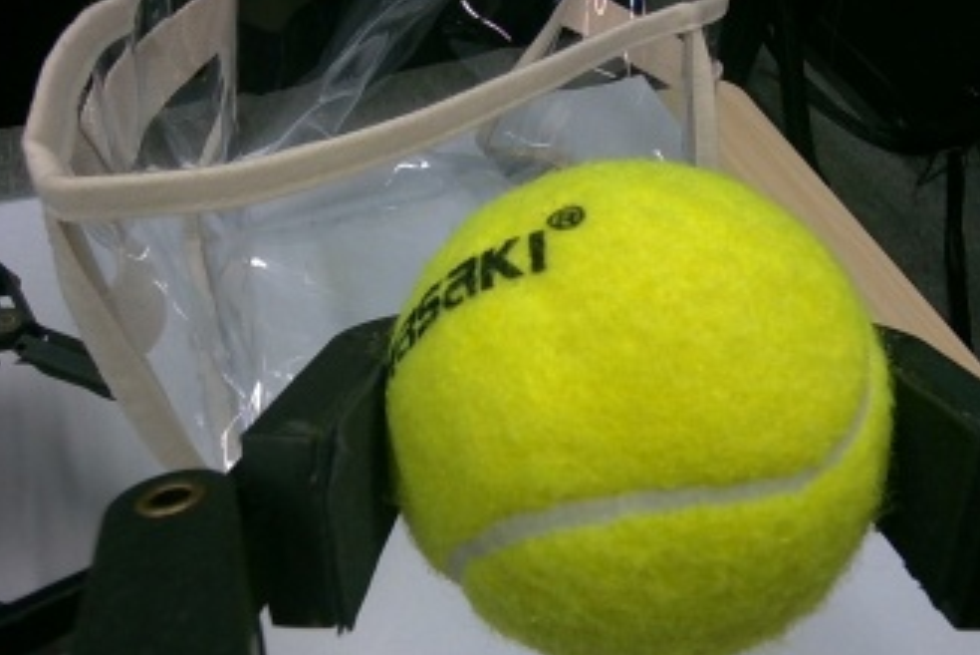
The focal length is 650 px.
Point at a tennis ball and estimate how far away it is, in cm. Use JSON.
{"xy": [640, 396], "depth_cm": 6.3}
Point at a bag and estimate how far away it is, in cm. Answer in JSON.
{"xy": [252, 201], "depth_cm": 14.7}
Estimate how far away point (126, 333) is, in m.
0.165
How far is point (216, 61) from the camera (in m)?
0.275
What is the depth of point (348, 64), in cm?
31.1
